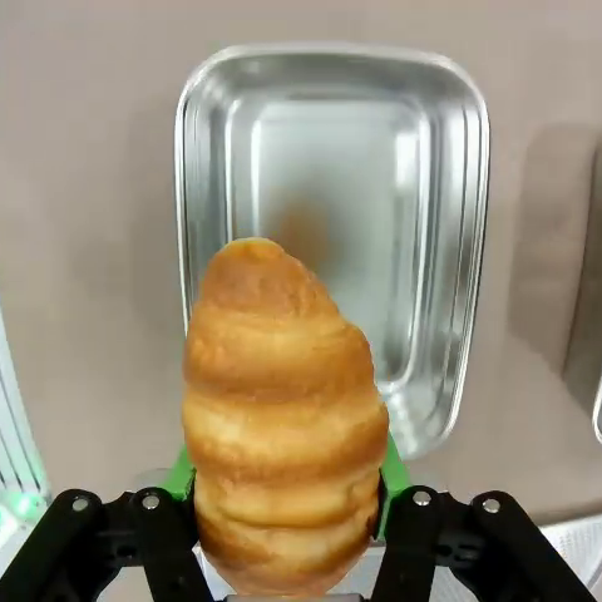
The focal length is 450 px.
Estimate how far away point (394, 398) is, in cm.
25.0
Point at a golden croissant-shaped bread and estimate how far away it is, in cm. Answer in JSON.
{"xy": [285, 414], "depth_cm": 9.6}
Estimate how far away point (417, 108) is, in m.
0.203
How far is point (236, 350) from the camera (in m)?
0.097
